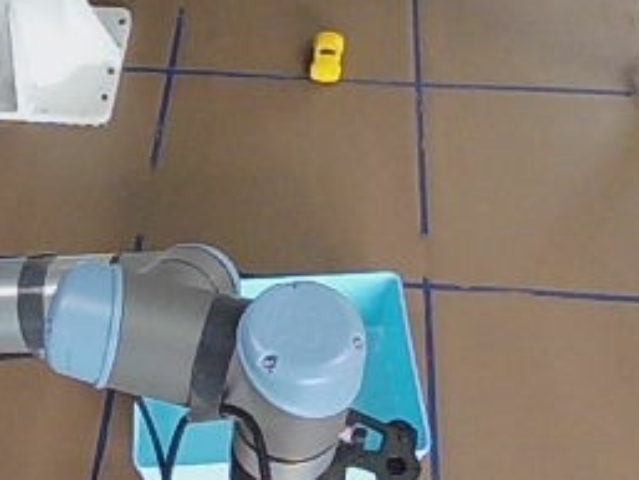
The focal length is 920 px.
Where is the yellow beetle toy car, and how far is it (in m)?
(329, 46), 1.464 m
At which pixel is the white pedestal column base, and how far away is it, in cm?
(31, 41), 137.1 cm
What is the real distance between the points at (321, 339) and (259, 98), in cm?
98.8
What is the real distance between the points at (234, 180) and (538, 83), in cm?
52.4
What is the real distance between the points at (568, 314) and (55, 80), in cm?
84.3
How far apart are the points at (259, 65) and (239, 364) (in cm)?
103.9
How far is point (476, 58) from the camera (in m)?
1.503
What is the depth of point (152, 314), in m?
0.549
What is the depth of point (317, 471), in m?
0.626
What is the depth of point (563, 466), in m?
1.089
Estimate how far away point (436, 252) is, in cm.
126.8
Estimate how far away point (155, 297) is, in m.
0.555
